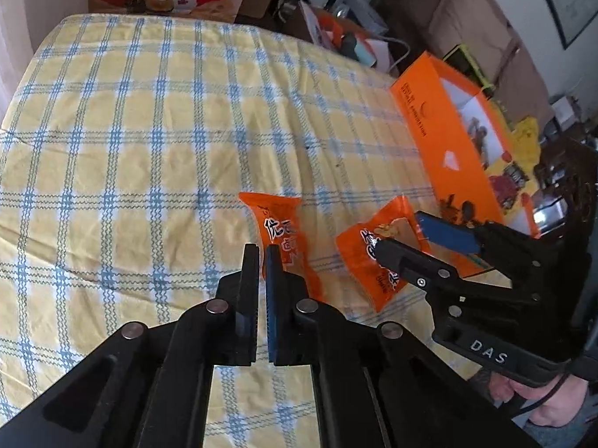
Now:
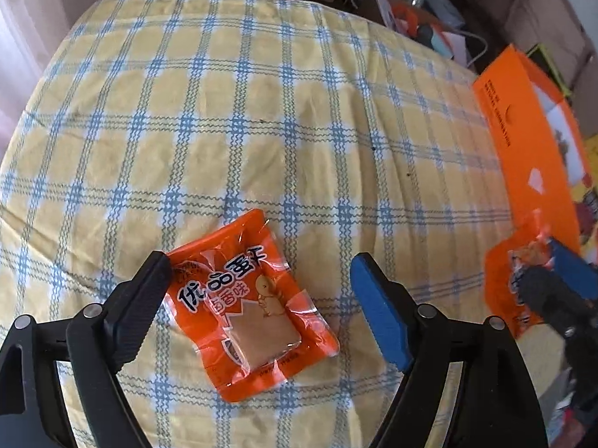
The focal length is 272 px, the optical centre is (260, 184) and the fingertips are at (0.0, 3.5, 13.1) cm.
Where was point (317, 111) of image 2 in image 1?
[261, 120]
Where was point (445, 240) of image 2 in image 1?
[374, 213]
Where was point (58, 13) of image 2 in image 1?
[23, 35]
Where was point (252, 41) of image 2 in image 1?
[203, 64]
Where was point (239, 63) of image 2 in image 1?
[195, 83]
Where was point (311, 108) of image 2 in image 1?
[256, 119]
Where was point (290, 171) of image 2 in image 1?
[244, 170]
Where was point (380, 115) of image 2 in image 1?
[311, 120]
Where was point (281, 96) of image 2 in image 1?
[231, 111]
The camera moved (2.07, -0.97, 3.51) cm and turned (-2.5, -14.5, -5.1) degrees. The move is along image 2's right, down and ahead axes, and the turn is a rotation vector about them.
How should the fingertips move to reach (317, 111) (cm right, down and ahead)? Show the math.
In image 1: (261, 120)
Lens distortion: too large to triangulate
Depth by eye ≈ 15.8 cm
Right of the camera ≈ 3.5 cm
Down from the camera ≈ -4.4 cm
Offset = (right, down, depth) − fingertips = (3.5, -4.4, 15.8) − (0.0, 3.5, 13.1) = (3.5, -7.9, 2.7) cm
Between the fingers? no
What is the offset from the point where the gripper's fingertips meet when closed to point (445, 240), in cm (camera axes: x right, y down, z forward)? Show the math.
In image 1: (374, 213)
Lens distortion: too large to triangulate
Depth by eye ≈ 14.3 cm
Right of the camera ≈ 11.9 cm
Down from the camera ≈ 3.6 cm
Offset = (right, down, depth) − fingertips = (11.9, 3.6, 14.3) − (0.0, 3.5, 13.1) = (11.9, 0.1, 1.2) cm
Between the fingers? no
